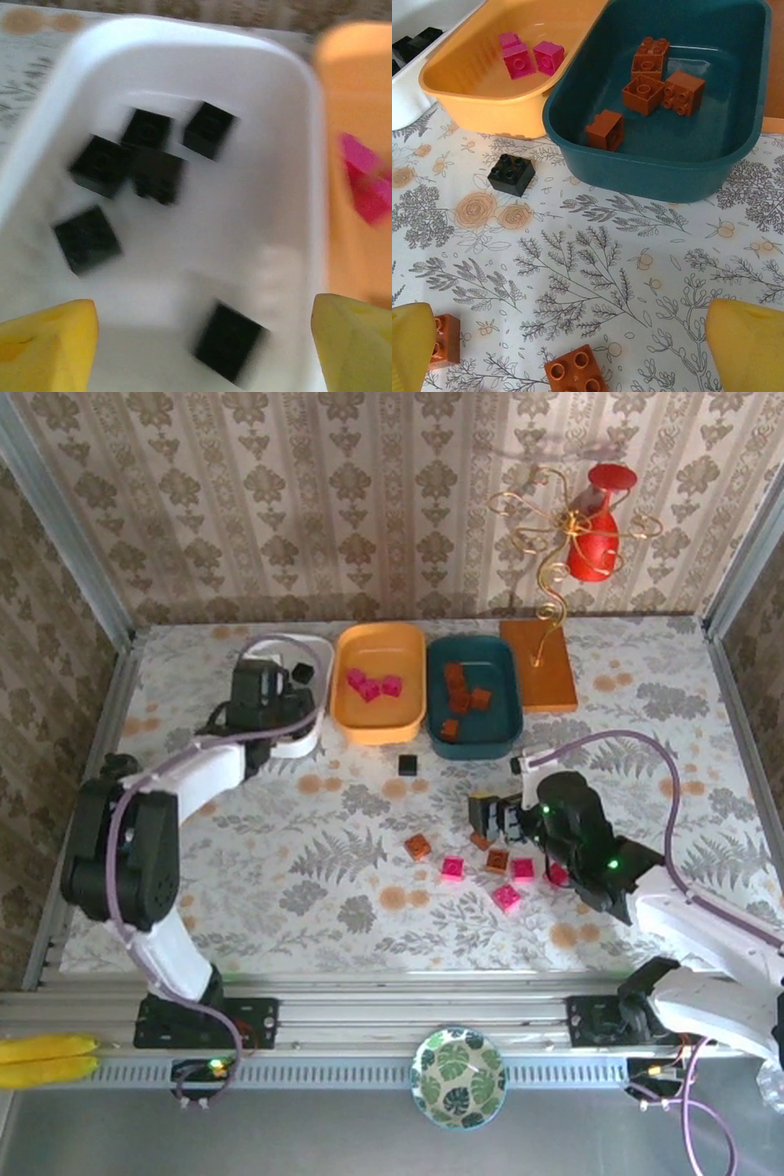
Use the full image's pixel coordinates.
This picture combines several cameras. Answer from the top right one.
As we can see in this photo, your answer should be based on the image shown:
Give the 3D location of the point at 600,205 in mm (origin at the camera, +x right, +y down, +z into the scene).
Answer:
(10, 8, 282)

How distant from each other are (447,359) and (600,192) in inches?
6.92

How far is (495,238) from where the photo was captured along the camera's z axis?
0.902 feet

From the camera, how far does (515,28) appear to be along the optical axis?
0.440m

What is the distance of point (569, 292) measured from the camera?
24.2cm

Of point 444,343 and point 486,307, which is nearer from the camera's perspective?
point 444,343

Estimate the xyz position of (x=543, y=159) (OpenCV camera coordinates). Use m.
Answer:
(-0.045, -0.037, 0.320)

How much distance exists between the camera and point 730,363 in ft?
0.276

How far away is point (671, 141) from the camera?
311 mm

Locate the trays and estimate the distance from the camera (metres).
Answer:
(654, 176), 0.235 metres

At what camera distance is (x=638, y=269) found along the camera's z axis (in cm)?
24.7

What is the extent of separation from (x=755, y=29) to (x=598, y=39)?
0.152 m

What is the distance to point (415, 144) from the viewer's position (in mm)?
357

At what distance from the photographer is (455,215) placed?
29.4 centimetres

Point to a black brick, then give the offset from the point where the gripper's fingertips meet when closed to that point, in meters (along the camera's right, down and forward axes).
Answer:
[511, 174], offset (-0.066, -0.055, 0.195)

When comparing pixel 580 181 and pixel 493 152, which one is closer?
pixel 580 181

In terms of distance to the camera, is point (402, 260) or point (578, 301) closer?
point (578, 301)

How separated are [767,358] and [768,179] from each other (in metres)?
0.243

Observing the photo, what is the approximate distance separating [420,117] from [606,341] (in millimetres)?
340
